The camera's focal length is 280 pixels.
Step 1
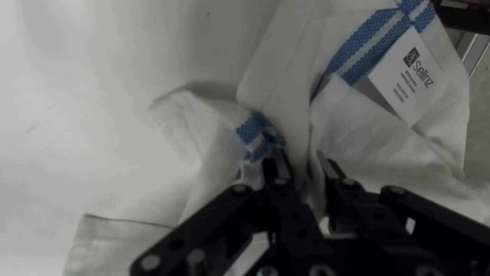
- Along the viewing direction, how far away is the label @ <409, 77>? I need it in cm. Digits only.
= 17.6
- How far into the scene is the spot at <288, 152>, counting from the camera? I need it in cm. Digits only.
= 16.5
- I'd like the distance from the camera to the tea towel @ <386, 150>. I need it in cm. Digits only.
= 18.8
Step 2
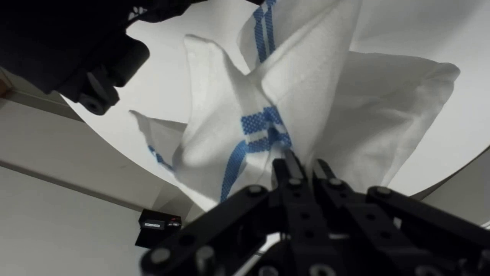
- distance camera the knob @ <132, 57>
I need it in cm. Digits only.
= 28.8
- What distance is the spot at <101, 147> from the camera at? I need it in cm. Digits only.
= 211.0
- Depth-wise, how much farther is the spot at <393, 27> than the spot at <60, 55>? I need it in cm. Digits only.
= 15.5
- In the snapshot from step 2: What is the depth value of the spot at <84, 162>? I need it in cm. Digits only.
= 202.0
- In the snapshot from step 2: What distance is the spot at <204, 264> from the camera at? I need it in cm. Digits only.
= 8.5
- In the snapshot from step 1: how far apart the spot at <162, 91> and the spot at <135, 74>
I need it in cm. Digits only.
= 1.7
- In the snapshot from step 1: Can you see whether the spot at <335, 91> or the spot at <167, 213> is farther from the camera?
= spot at <167, 213>
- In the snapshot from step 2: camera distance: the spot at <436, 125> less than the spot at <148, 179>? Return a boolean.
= True
